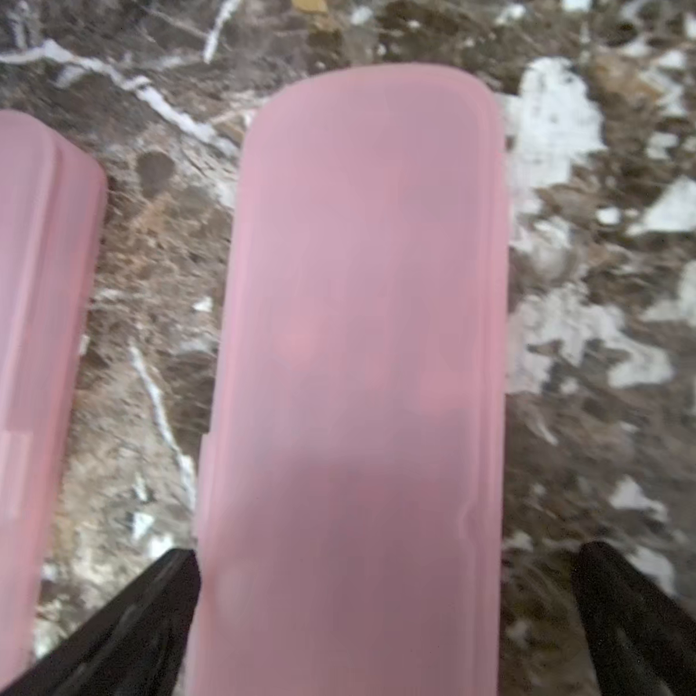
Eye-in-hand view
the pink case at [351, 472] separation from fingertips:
2.3 centimeters
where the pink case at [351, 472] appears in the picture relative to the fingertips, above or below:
above
